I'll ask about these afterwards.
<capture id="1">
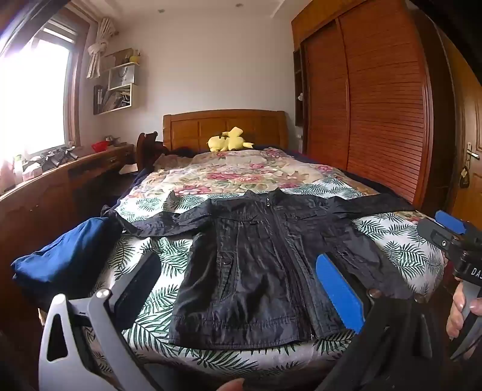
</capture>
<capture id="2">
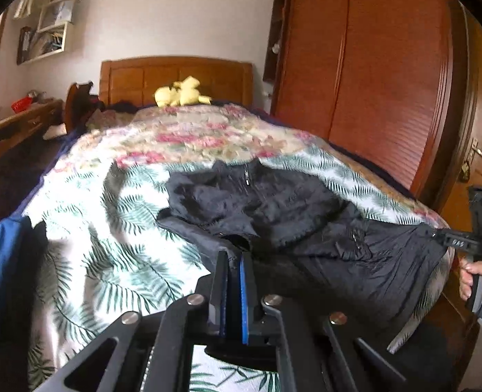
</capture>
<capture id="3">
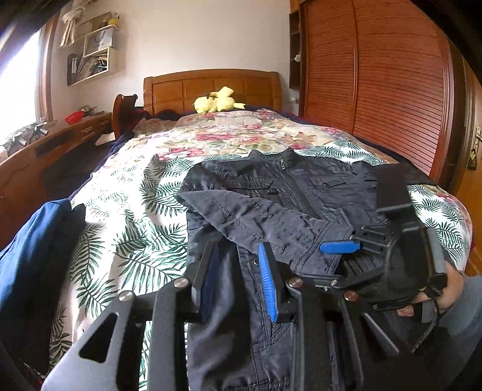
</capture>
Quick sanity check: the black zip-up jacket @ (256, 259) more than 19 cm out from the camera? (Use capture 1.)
yes
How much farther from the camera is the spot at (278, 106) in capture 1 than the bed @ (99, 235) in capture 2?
167.6 cm
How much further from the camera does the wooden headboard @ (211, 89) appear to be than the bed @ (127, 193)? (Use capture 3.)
around 112.8 cm
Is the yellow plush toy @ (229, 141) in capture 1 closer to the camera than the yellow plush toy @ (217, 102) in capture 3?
no
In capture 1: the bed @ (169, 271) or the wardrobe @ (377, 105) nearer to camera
the bed
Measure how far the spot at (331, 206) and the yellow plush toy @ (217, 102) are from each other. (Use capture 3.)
around 150.2 cm
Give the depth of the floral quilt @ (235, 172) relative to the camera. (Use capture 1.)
around 133.6 cm
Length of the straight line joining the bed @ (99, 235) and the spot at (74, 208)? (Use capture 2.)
around 17.2 cm
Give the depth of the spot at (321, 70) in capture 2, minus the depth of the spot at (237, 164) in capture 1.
-41.3 cm
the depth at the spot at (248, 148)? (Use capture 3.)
around 77.8 cm
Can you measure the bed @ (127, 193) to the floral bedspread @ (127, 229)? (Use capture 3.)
around 20.4 cm
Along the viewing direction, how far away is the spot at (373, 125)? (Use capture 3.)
around 84.1 cm
